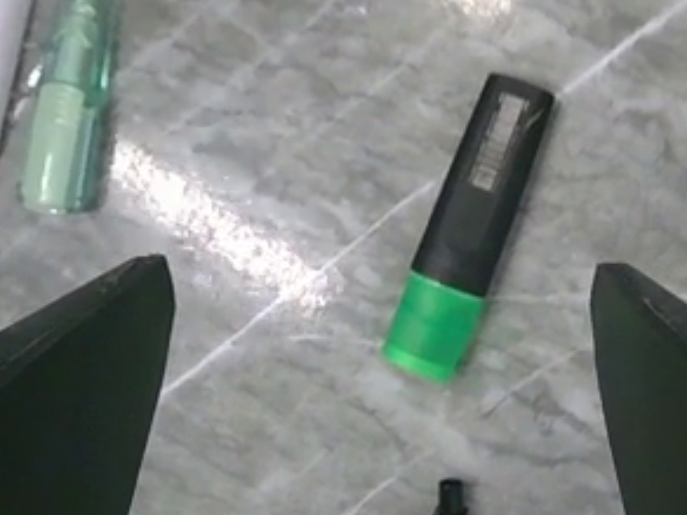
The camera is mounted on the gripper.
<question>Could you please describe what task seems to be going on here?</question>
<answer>Possibly picking up a marker</answer>
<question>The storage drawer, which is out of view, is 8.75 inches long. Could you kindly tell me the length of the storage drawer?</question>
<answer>The storage drawer is 8.75 inches long.</answer>
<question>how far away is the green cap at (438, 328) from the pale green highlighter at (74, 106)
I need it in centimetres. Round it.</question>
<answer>approx. 16 centimetres</answer>
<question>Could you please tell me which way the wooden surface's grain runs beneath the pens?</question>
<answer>The surface isn't wooden; it looks like grey marble with pale veins.</answer>
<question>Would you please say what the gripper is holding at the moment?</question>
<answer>Nothing; it appears empty.</answer>
